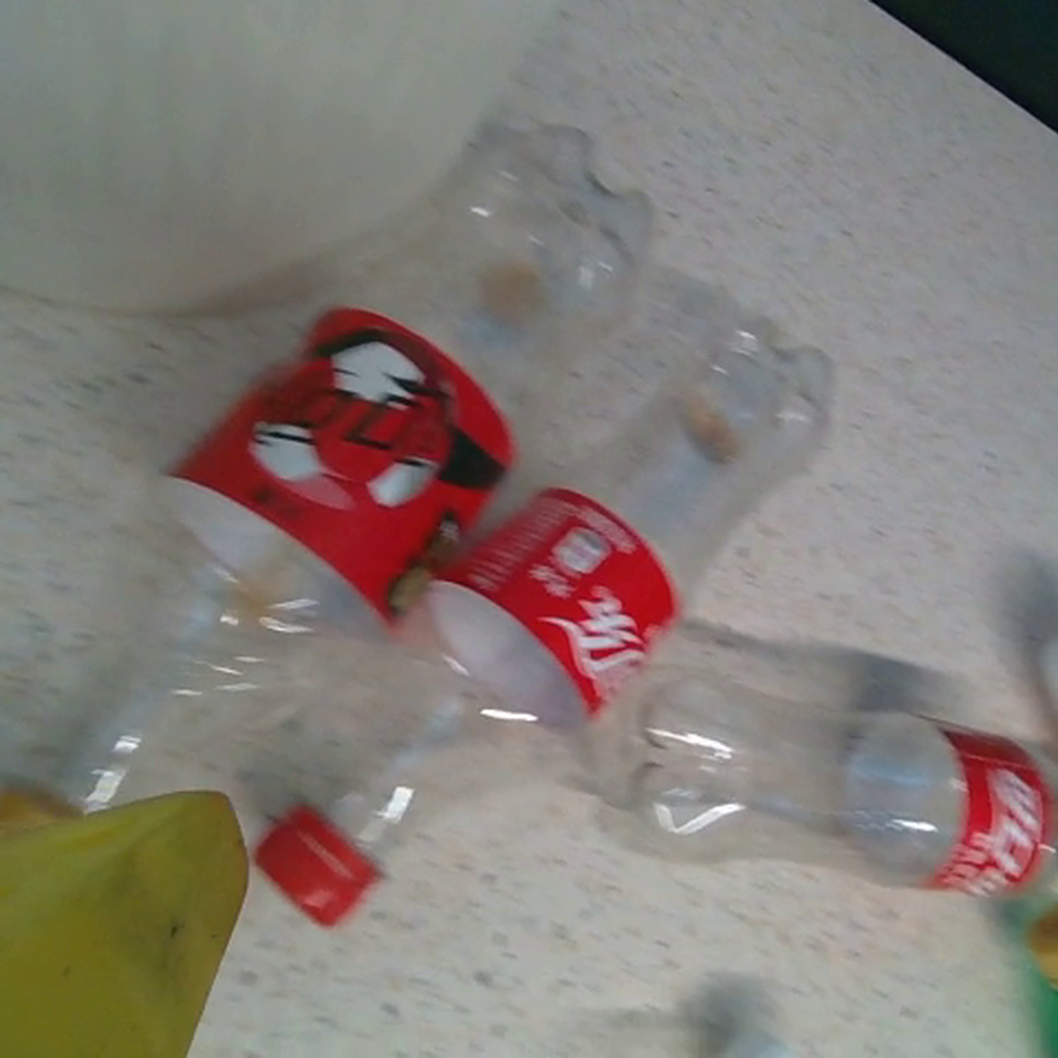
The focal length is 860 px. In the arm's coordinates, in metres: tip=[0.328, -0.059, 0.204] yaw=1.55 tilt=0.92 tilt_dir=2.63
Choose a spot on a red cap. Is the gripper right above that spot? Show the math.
Red cap: at (307, 854)
Going straight down, the gripper lands at: (360, 815)
Offset right in the picture ≈ -0.013 m
Offset up in the picture ≈ -0.009 m
Picture right, in the arm's axes = (cos(yaw), sin(yaw)) = (cos(1.55), sin(1.55)) = (0.021, 1.000)
Picture up, in the arm's axes = (-sin(yaw), cos(yaw)) = (-1.000, 0.021)
Move = offset right * picture right + offset up * picture up = -0.013 * (0.021, 1.000) + (-0.009) * (-1.000, 0.021) = (0.009, -0.013) m
New position = tip + move = (0.328, -0.059) + (0.009, -0.013) = (0.337, -0.072) m
Length of the move = sqrt(0.009^2 + (-0.013)^2) = 0.016 m
Lined up (within 0.02 m)? 0.016 < 0.02, so yes
